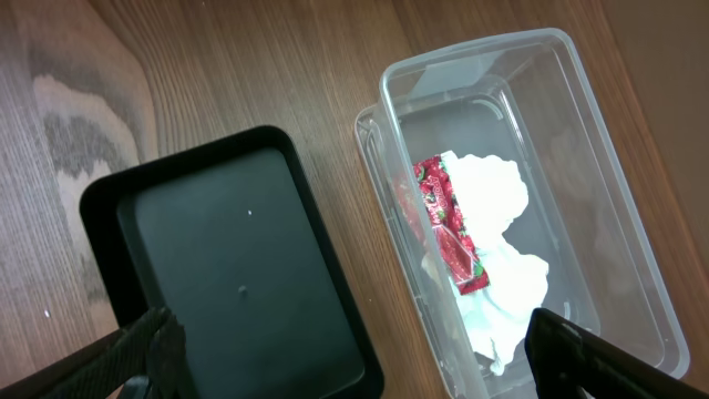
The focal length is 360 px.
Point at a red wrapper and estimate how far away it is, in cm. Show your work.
Location: (456, 247)
Edges: (424, 161), (474, 290)
Size in the image = sqrt((474 - 424)^2 + (290 - 161)^2) = 138 px
Physical size: about 13.5 cm
Depth = focal length * physical size / size in the image = 360 * 13.5 / 138 = 35.2 cm
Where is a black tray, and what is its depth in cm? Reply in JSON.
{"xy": [205, 227], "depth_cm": 34.9}
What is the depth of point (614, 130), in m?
0.440
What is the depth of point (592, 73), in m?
0.445
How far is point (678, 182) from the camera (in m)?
0.443
